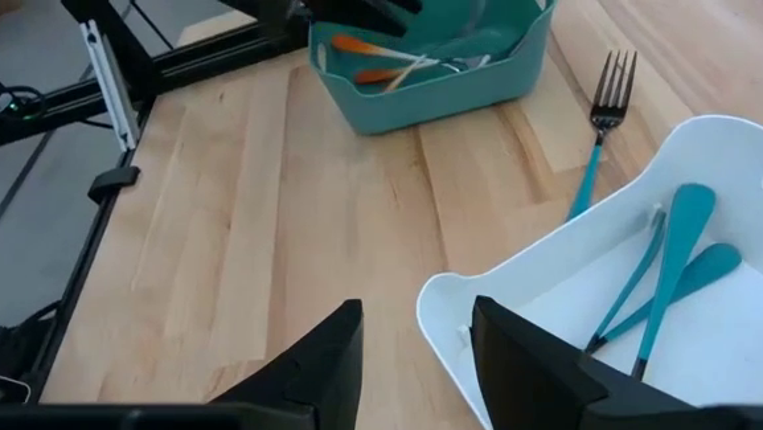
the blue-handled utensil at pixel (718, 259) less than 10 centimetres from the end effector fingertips no
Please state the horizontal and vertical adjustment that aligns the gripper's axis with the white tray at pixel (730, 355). 17.2 centimetres right, 7.9 centimetres down
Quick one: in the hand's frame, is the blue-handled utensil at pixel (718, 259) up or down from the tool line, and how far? 4.1 centimetres down
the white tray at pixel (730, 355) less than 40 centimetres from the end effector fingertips yes
